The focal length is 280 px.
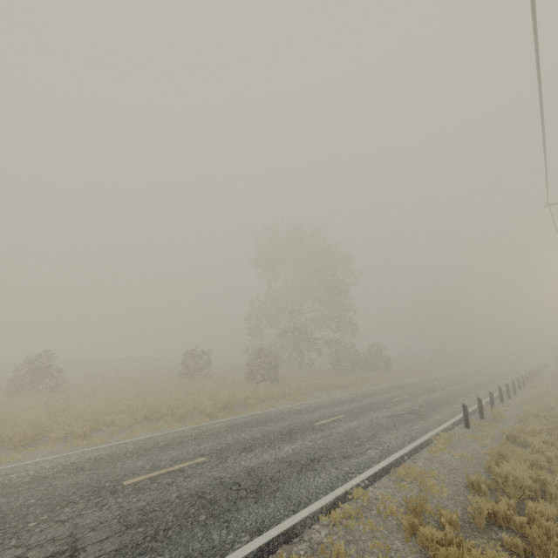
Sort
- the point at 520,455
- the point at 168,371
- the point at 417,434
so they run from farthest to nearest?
the point at 168,371, the point at 417,434, the point at 520,455

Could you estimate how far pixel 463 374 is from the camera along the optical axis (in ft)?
104

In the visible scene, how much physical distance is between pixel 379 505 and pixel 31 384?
24.1 meters

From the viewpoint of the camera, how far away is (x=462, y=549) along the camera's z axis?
16.2ft

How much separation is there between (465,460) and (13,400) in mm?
21602

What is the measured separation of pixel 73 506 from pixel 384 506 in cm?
674

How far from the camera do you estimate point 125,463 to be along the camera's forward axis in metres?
7.95

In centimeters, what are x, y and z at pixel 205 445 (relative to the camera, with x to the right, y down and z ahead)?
(-246, 557, 930)

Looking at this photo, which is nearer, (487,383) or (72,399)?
(72,399)

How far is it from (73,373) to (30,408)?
17431 mm

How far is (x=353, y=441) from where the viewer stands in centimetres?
995

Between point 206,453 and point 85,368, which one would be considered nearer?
point 206,453

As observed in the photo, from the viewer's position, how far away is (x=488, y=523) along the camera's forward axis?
5.87 meters

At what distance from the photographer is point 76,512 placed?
5.65 m

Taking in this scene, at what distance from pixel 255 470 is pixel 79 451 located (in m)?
6.06

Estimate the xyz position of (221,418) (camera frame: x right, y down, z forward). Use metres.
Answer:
(-2.82, 6.75, 13.55)

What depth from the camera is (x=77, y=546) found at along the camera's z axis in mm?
4750

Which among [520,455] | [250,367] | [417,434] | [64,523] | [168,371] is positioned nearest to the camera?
[64,523]

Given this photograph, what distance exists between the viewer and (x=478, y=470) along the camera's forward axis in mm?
8320

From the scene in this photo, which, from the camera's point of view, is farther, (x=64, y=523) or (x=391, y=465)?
(x=391, y=465)

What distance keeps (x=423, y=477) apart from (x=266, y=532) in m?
4.79
